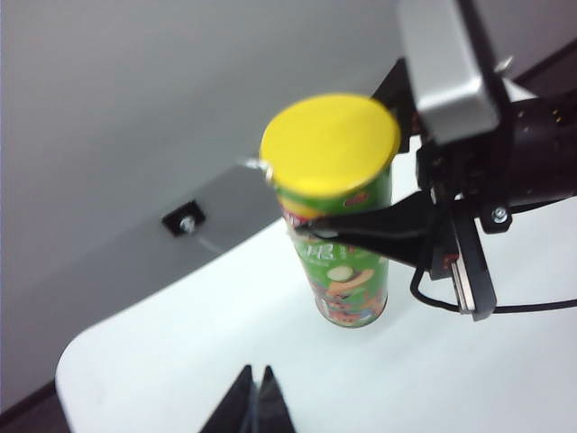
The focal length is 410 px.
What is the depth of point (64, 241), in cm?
83.1
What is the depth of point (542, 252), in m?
0.47
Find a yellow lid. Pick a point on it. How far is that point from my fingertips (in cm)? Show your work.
Where the fingertips would meet: pixel (256, 381), depth ≈ 9.5 cm
Yellow lid: pixel (325, 146), depth ≈ 21.6 cm
Forward = object depth − fingertip depth = 21.6 − 9.5 = 12.1 cm
Right of the fingertips ≈ 2.5 cm
Down from the fingertips ≈ -7.5 cm
Straight-line distance = √(forward² + right² + down²) = √(12.1² + 2.5² + (-7.5)²) = 14.5 cm
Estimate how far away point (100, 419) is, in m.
0.45
